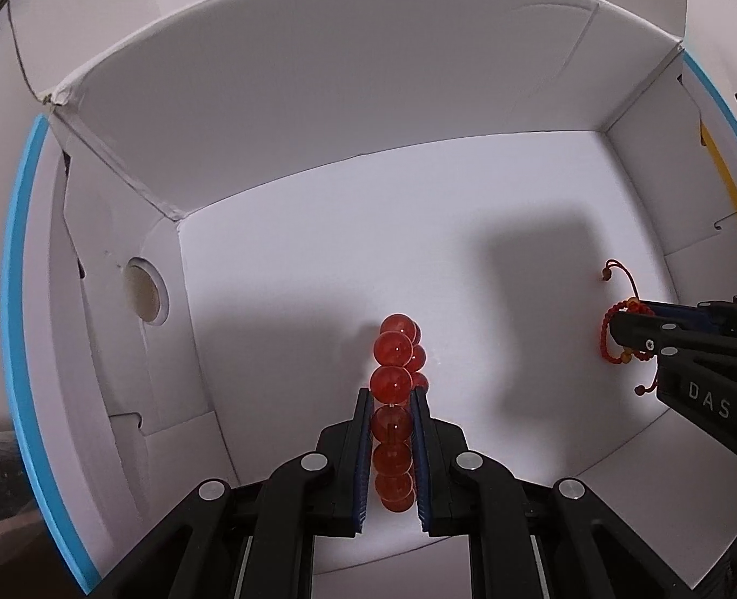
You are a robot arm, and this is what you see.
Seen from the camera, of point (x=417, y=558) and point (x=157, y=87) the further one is point (x=417, y=558).
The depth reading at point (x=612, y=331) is 15 cm.
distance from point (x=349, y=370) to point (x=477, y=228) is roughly 10 cm
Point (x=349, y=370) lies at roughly 16 cm from the camera.
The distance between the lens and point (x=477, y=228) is 18 cm.
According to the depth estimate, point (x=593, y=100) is 16 cm from the camera.
